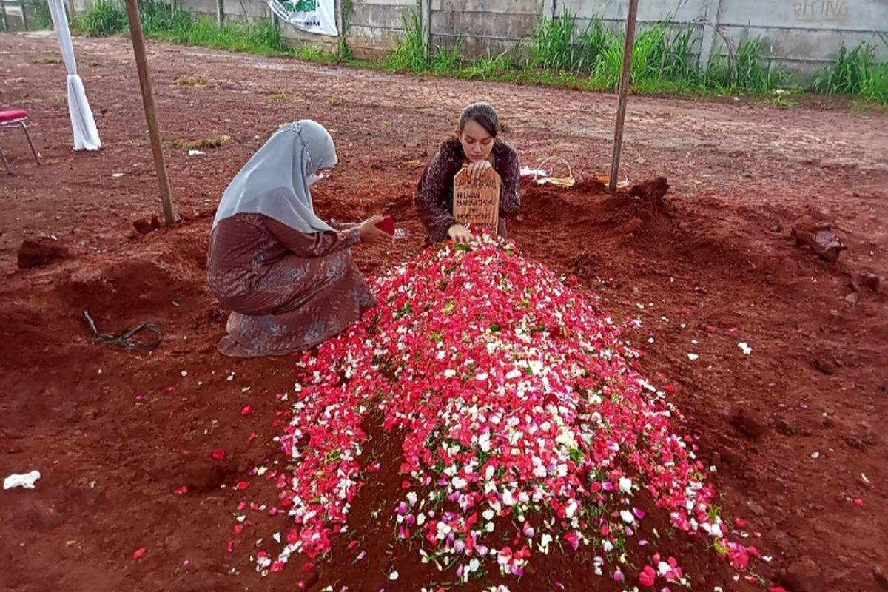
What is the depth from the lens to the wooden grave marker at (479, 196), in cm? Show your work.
Opposite edges: (491, 167), (491, 233)
True size parallel to the image plane ≈ 32.6 cm
Apparent size = 233 - 167 = 66 px
Focal length ≈ 660 px
Distance = focal length · true size / apparent size = 660 · 32.6 / 66 = 326.0 cm
